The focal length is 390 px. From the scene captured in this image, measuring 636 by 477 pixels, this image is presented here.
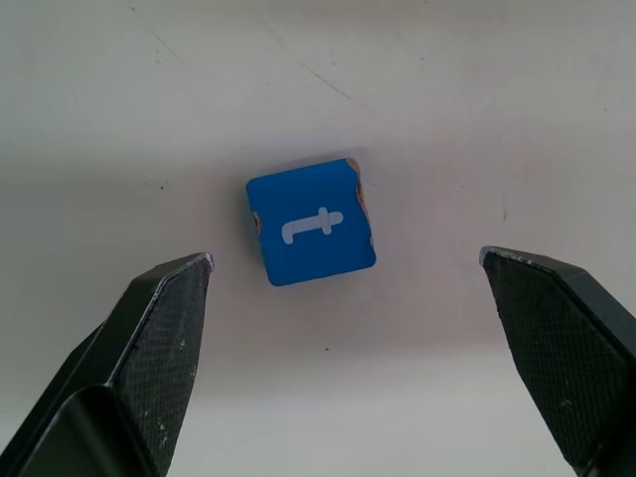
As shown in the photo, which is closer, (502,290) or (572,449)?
(572,449)

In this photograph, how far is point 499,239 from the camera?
0.116 m

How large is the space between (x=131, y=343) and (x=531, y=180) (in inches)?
4.46

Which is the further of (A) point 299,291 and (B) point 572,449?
(A) point 299,291

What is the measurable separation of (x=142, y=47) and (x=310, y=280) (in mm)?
80

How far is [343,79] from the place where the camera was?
0.362 feet

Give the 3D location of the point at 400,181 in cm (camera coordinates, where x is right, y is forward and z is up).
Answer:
(2.5, 11.3, 1.6)

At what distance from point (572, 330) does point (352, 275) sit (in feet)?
0.187

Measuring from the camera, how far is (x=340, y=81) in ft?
0.362

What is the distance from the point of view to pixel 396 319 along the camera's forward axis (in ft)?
0.377

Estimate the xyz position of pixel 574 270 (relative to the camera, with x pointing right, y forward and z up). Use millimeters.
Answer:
(50, 74, -6)

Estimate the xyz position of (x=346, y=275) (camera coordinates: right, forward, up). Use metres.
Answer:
(0.010, 0.113, -0.011)

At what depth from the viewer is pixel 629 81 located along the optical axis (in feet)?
0.371

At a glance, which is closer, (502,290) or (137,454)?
(137,454)

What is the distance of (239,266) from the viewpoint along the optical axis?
0.365 ft

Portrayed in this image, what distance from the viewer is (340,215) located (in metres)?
0.109

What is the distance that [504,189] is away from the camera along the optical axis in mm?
115

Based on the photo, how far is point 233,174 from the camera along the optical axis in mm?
111

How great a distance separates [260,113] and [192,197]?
31 millimetres

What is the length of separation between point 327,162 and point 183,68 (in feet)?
0.158

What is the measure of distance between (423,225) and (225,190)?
58 mm
